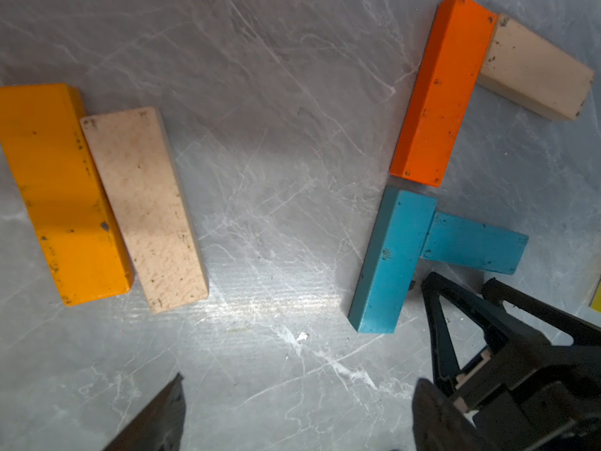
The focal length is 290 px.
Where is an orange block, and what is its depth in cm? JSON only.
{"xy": [463, 22], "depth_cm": 15.0}
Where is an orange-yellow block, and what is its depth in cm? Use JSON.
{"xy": [33, 113], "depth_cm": 11.2}
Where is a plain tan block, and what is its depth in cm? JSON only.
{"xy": [128, 142], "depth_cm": 12.3}
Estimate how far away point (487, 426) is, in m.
0.136
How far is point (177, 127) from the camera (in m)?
0.140
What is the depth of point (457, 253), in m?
0.194
